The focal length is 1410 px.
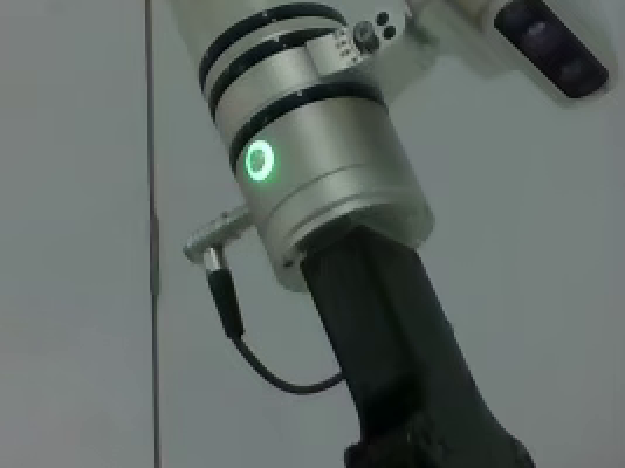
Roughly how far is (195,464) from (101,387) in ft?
0.245

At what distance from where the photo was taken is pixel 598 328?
930mm

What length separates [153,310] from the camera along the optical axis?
31.97 inches

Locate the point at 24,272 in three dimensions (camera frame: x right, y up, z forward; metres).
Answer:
(-0.159, -0.021, 0.784)

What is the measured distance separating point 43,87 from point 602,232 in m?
0.376

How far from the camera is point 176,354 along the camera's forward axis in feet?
2.690

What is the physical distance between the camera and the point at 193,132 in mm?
812

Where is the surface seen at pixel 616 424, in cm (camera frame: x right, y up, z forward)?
(20.3, -12.7, 94.2)

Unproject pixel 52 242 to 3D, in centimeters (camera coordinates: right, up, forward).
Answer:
(-14.4, -0.5, 78.8)

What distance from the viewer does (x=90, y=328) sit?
0.800m

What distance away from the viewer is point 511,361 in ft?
2.976

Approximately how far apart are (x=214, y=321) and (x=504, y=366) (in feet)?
0.656

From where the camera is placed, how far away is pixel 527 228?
2.963 ft

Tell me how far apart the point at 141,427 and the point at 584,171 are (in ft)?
1.079

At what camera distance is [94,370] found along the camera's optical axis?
2.633 feet

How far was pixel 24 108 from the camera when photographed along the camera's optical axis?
2.547 feet
